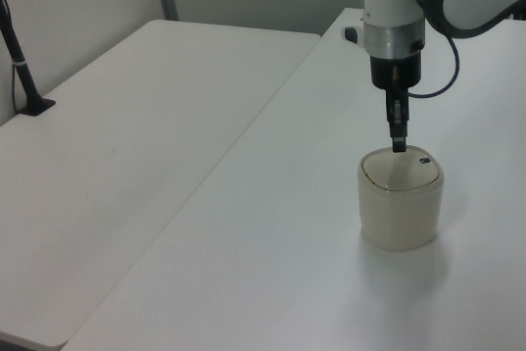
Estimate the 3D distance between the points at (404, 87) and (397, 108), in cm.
3.3
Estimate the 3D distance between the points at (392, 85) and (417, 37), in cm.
7.9
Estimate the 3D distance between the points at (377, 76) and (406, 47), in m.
0.07
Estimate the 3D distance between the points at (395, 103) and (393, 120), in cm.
2.6
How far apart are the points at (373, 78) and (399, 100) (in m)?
0.05
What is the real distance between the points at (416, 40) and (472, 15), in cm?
13.5
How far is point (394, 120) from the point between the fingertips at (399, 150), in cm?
10.7
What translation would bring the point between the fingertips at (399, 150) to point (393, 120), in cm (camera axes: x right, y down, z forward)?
-2.3, -4.1, -9.8
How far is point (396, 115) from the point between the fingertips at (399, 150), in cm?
10.9
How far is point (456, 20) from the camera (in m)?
0.71
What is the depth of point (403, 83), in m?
0.86
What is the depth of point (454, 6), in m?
0.70
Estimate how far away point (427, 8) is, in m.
0.72
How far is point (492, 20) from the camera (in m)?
0.71
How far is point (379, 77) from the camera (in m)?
0.87
